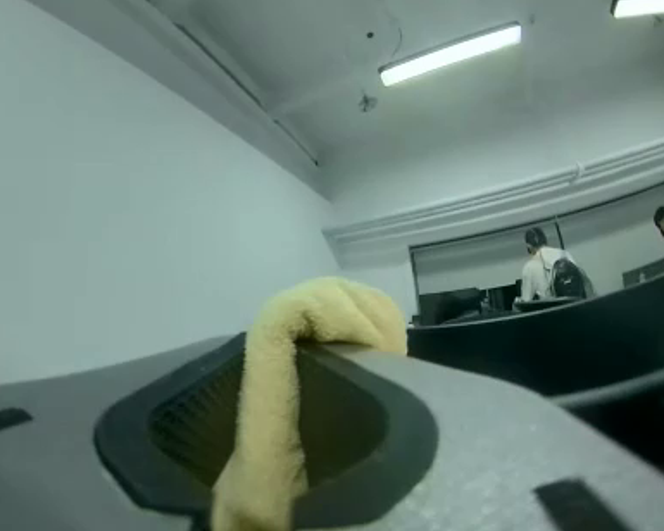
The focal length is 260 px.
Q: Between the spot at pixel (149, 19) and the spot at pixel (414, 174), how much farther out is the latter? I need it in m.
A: Around 1.98 m deeper.
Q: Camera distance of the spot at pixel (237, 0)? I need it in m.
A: 1.33 m or so.
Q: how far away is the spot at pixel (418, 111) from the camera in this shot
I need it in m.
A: That's 2.84 m.
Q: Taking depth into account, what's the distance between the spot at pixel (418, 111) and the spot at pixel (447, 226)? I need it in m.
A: Just about 1.42 m.
